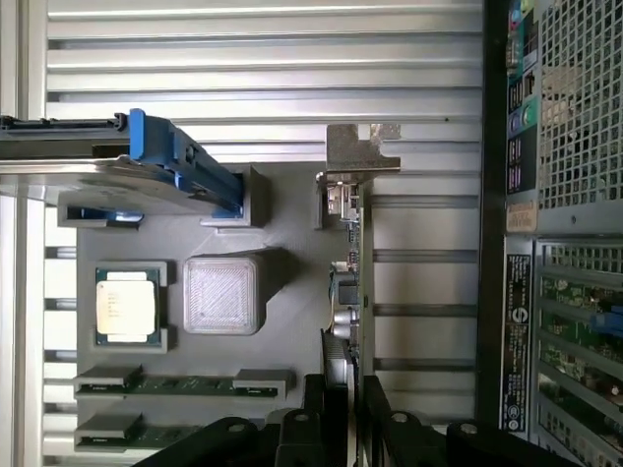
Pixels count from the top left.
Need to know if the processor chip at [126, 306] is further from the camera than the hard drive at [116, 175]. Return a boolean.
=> true
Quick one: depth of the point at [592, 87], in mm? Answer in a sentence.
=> The camera is 169 millimeters from the point at [592, 87].
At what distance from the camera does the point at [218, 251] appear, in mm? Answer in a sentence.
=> I'd estimate 270 millimeters.
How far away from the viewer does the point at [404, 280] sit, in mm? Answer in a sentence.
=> The point at [404, 280] sits about 268 millimeters away.
